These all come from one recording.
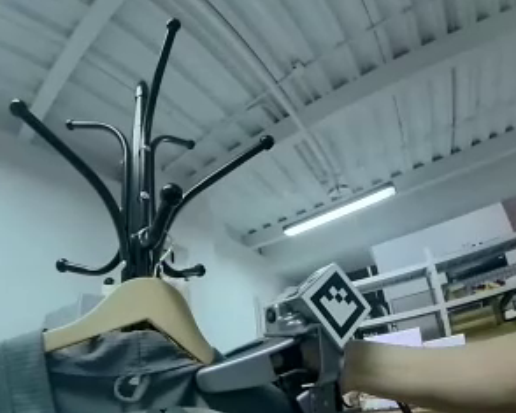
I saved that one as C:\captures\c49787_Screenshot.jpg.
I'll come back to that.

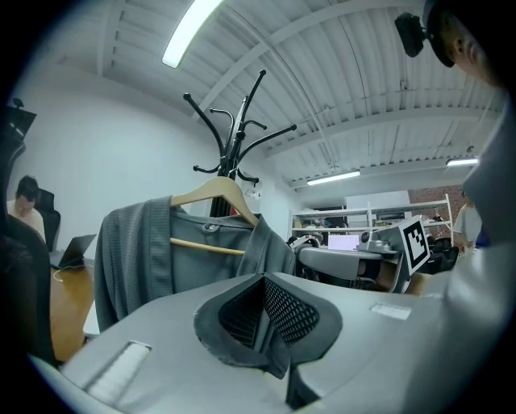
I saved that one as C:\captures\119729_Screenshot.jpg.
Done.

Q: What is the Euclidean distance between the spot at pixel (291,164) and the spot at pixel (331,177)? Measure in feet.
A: around 3 ft
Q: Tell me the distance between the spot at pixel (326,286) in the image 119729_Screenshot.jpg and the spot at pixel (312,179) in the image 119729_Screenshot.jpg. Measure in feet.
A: around 9 ft
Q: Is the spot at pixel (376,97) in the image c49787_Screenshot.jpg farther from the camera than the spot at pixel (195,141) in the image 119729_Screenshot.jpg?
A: yes
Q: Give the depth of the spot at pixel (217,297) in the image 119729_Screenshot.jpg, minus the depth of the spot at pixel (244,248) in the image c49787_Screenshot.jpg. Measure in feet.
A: -11 ft
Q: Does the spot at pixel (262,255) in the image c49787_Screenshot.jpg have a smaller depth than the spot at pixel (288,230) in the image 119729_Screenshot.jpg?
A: no
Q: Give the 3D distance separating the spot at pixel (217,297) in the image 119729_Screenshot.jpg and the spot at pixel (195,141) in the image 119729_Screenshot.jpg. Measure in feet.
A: around 6 ft
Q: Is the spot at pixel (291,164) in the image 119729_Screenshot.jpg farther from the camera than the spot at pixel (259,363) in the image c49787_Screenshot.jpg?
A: yes
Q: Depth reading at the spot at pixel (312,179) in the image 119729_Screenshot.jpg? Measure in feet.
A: around 9 ft
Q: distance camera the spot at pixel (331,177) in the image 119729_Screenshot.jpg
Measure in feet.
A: around 8 ft
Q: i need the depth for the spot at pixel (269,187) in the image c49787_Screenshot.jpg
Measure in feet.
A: around 10 ft
